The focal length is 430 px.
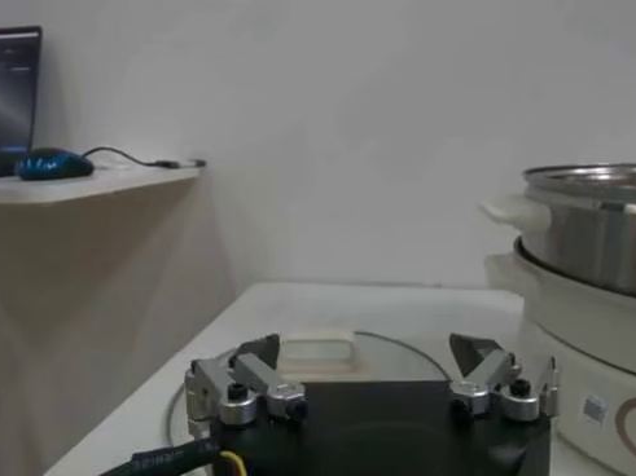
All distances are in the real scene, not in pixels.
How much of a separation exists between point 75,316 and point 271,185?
0.501m

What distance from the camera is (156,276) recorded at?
833 millimetres

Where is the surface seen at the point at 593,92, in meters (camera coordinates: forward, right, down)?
(0.615, 0.417, -0.220)

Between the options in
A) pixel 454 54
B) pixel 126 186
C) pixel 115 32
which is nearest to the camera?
pixel 126 186

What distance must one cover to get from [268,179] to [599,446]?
0.596 meters

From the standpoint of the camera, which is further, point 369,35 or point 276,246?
point 276,246

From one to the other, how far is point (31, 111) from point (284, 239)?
1.621ft

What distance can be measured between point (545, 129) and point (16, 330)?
1094mm

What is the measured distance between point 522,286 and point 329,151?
0.439 meters

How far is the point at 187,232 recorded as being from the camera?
801mm

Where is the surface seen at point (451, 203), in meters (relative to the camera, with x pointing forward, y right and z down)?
(0.694, 0.222, -0.057)

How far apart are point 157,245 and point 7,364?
0.472 m

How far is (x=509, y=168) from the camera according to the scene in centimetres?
66.4

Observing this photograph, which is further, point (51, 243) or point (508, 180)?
point (51, 243)

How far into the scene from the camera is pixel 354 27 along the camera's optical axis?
2.195ft

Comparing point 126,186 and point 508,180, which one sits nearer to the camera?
point 126,186

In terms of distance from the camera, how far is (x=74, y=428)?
0.954m

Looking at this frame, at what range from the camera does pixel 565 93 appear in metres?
0.624

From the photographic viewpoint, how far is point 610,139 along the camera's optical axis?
624mm

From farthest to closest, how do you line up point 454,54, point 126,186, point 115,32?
point 115,32, point 454,54, point 126,186

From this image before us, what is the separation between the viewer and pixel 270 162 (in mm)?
743

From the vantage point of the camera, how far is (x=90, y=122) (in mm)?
797

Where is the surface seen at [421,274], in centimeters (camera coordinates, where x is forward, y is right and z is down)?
(72.9, 18.0, 6.4)
